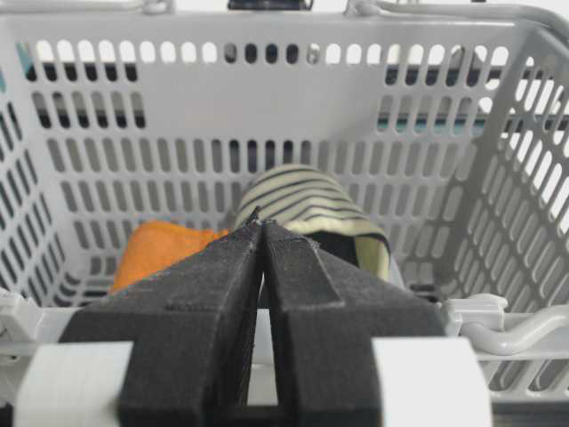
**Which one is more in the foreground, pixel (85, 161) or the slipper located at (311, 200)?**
the slipper located at (311, 200)

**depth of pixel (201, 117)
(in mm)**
~486 mm

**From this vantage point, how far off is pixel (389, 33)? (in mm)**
~435 mm

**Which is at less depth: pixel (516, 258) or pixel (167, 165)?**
pixel (516, 258)

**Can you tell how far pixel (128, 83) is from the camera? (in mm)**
~468 mm

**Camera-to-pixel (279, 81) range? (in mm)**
~465 mm

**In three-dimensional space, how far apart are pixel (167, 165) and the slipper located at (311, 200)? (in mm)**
~161 mm

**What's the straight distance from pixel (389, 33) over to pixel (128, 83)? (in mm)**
~214 mm

